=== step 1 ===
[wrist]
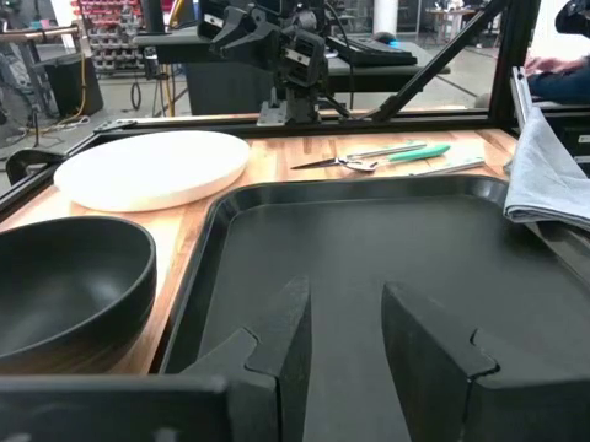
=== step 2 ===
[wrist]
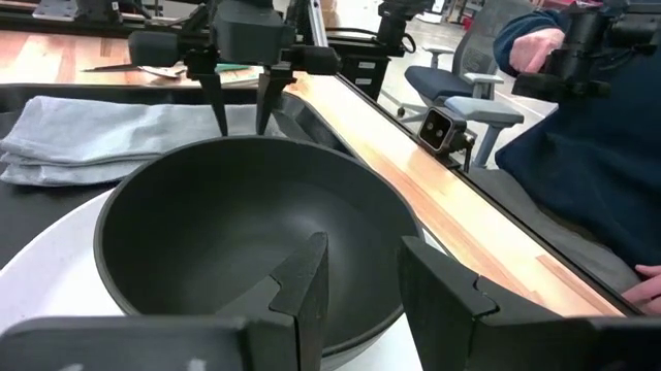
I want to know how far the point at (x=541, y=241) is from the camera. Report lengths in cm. 26.3 centimetres.
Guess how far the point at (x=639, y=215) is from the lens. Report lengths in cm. 36.7 centimetres.
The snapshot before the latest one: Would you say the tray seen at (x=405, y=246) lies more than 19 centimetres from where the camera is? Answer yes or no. Yes.
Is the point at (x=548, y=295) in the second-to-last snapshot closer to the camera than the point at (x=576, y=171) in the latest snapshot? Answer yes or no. Yes.
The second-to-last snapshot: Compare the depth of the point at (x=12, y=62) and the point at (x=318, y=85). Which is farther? The point at (x=12, y=62).
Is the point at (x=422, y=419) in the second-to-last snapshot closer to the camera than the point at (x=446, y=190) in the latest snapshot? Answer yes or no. Yes.
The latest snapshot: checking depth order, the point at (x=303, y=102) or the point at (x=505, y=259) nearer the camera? The point at (x=505, y=259).
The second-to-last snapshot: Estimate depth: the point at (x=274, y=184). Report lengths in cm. 37.5 centimetres.
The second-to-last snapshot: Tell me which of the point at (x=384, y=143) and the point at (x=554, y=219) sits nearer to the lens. The point at (x=554, y=219).
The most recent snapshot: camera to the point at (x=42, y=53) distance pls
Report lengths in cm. 35.0 centimetres.
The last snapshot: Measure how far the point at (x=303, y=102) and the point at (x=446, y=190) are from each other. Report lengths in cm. 17.0 centimetres.
